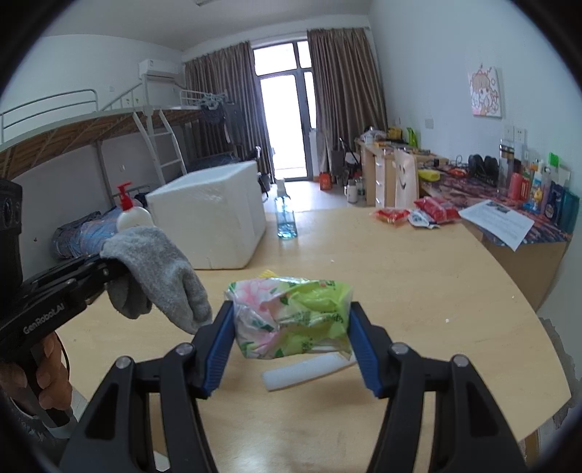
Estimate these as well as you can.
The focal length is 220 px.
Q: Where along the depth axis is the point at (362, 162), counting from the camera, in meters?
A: Roughly 2.644 m from the viewpoint.
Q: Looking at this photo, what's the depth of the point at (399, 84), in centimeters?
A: Depth: 194.5 cm.
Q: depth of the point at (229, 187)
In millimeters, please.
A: The depth is 321 mm.
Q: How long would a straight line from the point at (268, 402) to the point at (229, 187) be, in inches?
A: Approximately 11.4 in.
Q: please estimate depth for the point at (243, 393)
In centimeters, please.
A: The point at (243, 393) sits about 19.1 cm away.
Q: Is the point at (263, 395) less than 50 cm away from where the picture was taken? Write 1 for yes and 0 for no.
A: 1
